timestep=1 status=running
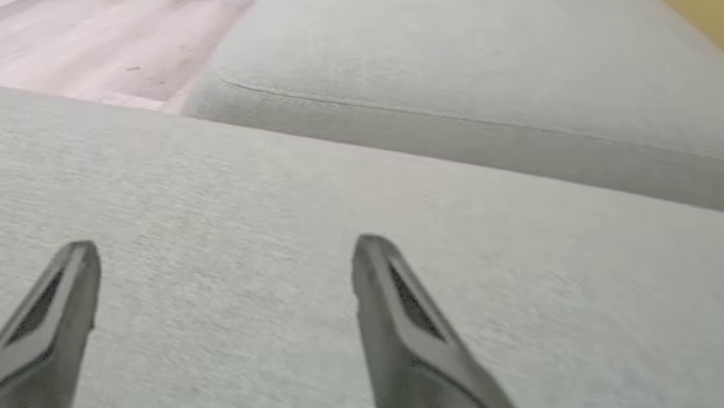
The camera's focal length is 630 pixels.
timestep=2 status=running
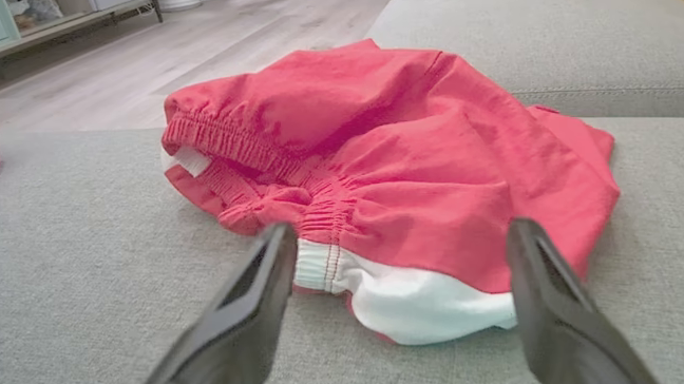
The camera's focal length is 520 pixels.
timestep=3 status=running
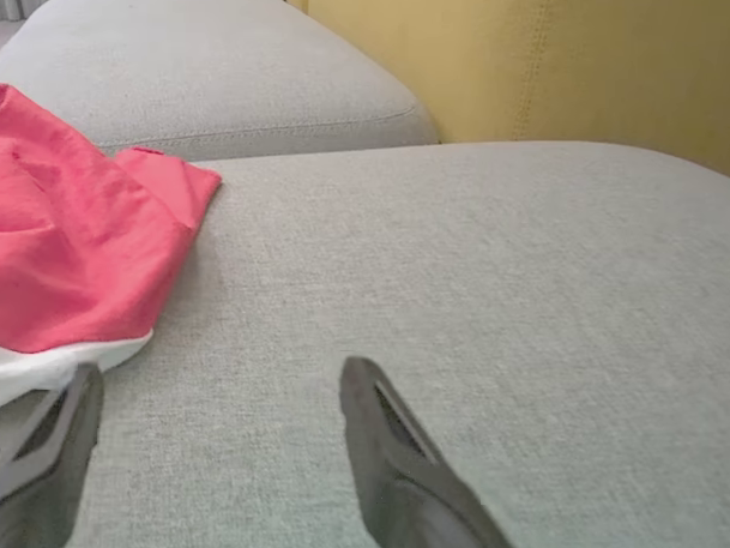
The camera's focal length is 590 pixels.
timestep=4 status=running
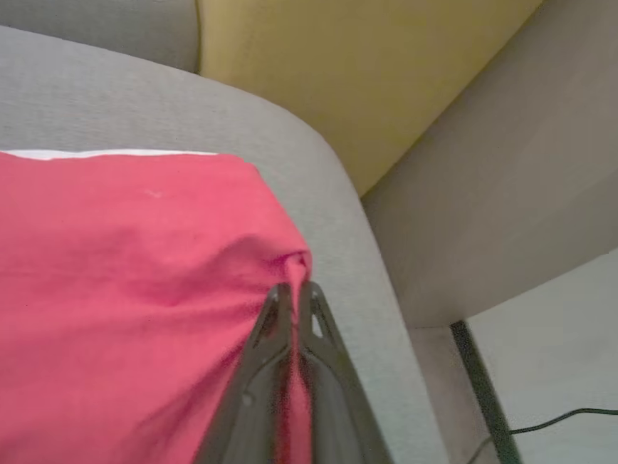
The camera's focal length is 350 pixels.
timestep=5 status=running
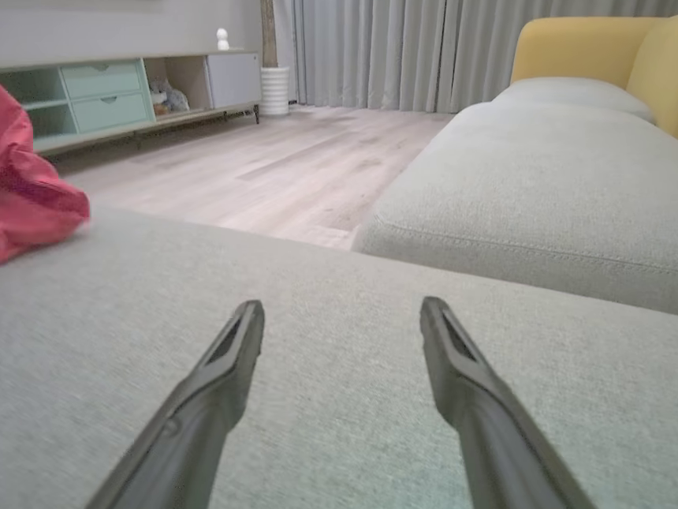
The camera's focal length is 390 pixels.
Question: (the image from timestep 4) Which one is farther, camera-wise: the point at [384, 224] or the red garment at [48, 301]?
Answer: The point at [384, 224] is deeper.

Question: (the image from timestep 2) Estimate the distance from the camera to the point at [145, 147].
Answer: The depth is 46.7 cm.

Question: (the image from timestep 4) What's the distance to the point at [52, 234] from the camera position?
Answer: About 13.2 cm from the camera.

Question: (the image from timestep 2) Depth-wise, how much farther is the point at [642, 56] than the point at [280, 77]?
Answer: 27.1 cm behind.

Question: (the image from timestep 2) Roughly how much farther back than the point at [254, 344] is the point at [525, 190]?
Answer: The point at [525, 190] is 16.6 cm farther back.

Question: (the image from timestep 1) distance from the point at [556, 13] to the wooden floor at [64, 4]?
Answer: I'd say 152.0 cm.

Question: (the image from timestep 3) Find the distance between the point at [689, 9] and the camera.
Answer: Approximately 58.4 cm.

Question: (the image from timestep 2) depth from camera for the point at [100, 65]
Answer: Approximately 234.6 cm.

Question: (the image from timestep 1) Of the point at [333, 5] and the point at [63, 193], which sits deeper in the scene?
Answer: Probably the point at [333, 5].

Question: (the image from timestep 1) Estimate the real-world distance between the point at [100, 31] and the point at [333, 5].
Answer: Somewhere around 113.7 cm.

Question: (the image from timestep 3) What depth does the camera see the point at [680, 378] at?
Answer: I'd say 24.6 cm.

